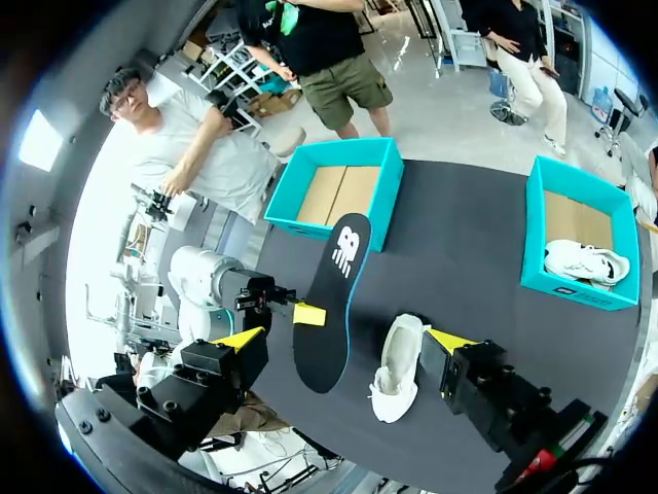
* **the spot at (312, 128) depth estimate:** 231.0 centimetres.
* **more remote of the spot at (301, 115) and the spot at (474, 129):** The spot at (301, 115).
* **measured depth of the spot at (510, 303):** 40.1 centimetres.
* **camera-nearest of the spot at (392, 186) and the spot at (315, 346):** The spot at (315, 346).
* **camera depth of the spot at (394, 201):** 61.7 centimetres.
